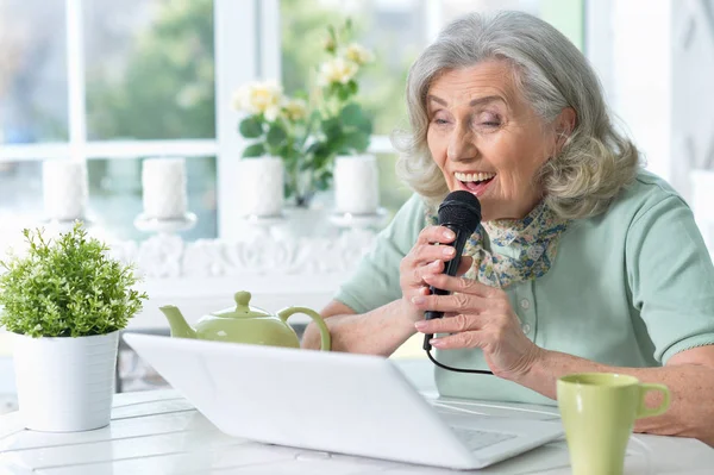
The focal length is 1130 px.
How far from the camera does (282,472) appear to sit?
141 cm

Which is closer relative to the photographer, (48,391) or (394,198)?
(48,391)

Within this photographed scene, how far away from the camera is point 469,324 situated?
1.62 metres

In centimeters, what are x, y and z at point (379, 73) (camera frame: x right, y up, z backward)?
(8, 58, -400)

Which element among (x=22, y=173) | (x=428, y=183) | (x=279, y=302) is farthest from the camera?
(x=22, y=173)

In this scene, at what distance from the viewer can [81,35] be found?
3.80 metres

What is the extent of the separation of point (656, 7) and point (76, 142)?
2.01 m

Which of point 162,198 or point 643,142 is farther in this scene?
point 643,142

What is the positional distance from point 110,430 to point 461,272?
60 cm

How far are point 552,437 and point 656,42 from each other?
2.57 m

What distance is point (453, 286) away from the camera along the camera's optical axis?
5.32 ft

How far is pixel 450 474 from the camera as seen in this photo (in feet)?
4.49

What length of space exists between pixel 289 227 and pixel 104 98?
1.03 metres

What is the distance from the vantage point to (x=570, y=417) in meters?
1.29

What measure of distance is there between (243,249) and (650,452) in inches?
66.2

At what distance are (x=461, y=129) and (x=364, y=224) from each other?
1230mm

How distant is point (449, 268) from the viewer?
5.43ft

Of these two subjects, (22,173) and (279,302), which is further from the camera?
(22,173)

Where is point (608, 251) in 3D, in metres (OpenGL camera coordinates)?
(0.44, -0.02, -1.95)

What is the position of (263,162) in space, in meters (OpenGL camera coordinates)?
(-0.26, 0.21, -3.10)

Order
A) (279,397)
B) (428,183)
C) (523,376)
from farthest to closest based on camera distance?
(428,183), (523,376), (279,397)

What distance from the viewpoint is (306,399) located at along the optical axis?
1364 millimetres

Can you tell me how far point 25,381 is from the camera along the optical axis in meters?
1.58
